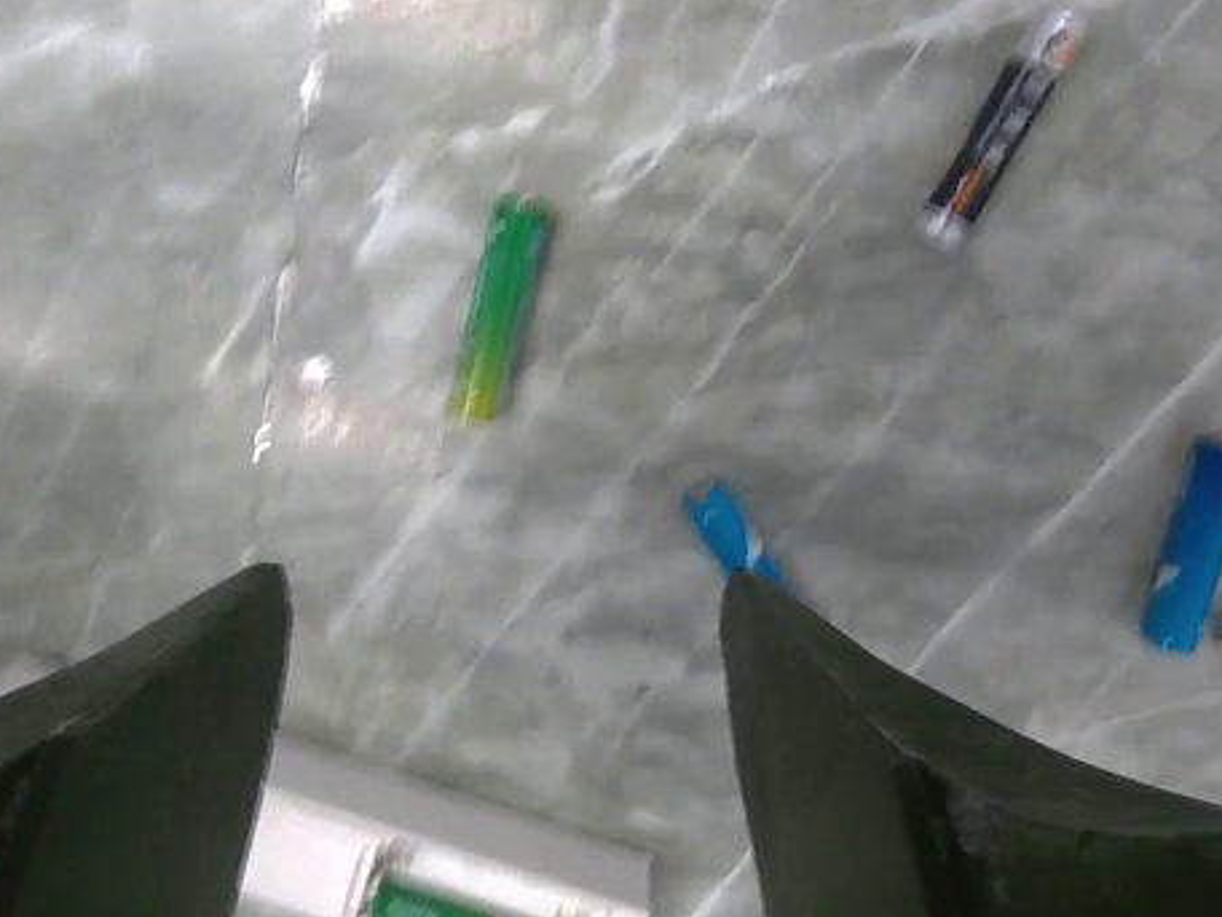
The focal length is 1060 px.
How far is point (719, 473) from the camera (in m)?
0.215
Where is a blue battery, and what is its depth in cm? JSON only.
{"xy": [1217, 483], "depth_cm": 19.7}
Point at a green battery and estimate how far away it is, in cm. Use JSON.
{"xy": [521, 226], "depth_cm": 19.8}
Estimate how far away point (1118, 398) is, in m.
0.203
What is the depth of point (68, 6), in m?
0.202
